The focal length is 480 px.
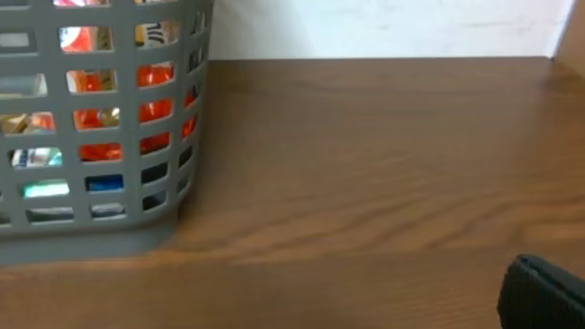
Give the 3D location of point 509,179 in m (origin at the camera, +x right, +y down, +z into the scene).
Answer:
(0.193, 0.013, 0.450)

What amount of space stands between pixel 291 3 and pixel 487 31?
11.08 inches

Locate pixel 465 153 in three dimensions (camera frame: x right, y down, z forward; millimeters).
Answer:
(165, -12, 478)

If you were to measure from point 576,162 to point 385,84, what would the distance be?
0.703 ft

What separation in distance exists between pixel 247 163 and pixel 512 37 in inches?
18.42

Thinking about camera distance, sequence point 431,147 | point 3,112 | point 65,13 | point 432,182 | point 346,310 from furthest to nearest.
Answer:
point 431,147
point 432,182
point 346,310
point 3,112
point 65,13

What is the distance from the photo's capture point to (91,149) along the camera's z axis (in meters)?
0.26

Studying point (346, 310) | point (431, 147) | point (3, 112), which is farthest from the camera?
point (431, 147)

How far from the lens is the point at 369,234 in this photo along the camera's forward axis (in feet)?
1.22

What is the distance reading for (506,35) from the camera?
682 millimetres

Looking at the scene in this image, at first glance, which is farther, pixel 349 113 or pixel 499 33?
pixel 499 33

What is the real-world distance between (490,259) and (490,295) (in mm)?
36

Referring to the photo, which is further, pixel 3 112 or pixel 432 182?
pixel 432 182

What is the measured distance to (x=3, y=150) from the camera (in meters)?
0.23

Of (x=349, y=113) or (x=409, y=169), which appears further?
(x=349, y=113)

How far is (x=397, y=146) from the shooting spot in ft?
1.57

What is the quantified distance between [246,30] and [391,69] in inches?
7.74

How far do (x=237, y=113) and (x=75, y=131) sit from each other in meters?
0.27

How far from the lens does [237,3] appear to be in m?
0.58

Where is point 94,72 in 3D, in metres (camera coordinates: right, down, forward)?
(-0.116, -0.054, 0.267)

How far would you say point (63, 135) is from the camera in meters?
0.24

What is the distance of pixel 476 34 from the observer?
672 millimetres

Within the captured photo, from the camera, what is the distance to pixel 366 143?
476mm
